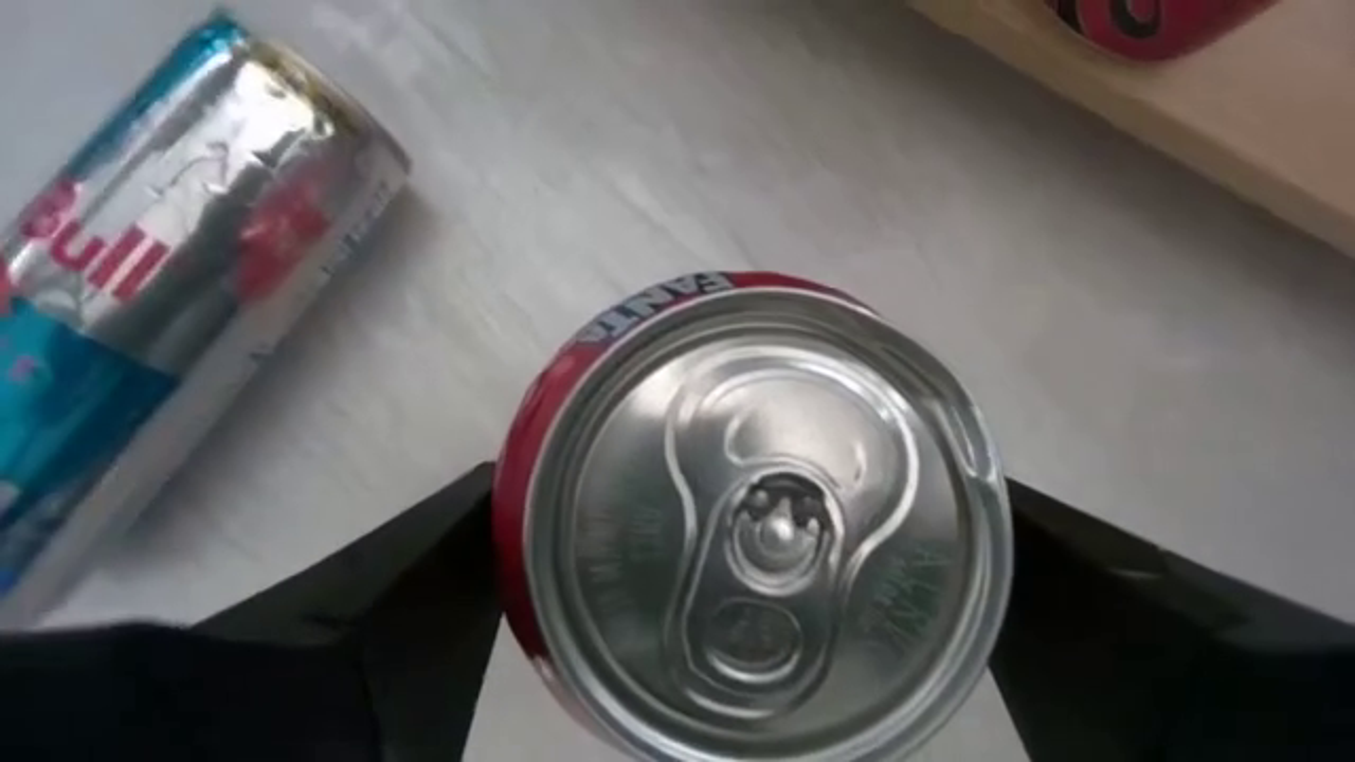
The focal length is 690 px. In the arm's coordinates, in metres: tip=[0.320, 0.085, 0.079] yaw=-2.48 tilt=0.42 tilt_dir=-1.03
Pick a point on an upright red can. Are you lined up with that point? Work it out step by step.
Upright red can: at (754, 509)
Going straight down, the gripper lands at: (739, 497)
Error right in the image ≈ -0.003 m
Error up in the image ≈ 0.002 m
Image right, in the arm's axes = (cos(yaw), sin(yaw)) = (cos(-2.48), sin(-2.48)) = (-0.789, -0.614)
Image up, in the arm's axes = (-sin(yaw), cos(yaw)) = (0.614, -0.789)
Move = error right × image right + error up × image up = -0.003 × (-0.789, -0.614) + 0.002 × (0.614, -0.789) = (0.004, 0.000) m
Goal = tip + move = (0.320, 0.085) + (0.004, 0.000) = (0.324, 0.085) m
Length of the move = √(0.004² + 0.000²) = 0.004 m
Lined up (within 0.02 m)? 0.004 < 0.02, so yes
